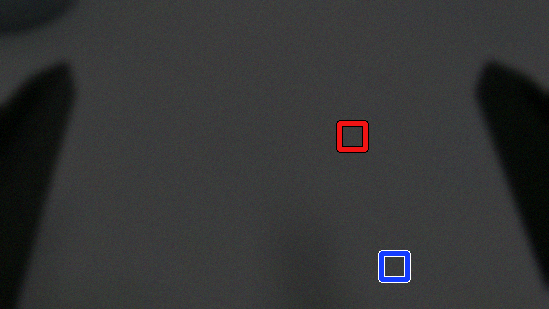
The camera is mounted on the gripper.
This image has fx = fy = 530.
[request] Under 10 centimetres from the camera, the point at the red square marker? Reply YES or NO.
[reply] NO
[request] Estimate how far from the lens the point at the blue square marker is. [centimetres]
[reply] roughly 22.0 centimetres
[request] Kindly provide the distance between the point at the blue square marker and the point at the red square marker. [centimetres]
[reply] roughly 6.9 centimetres
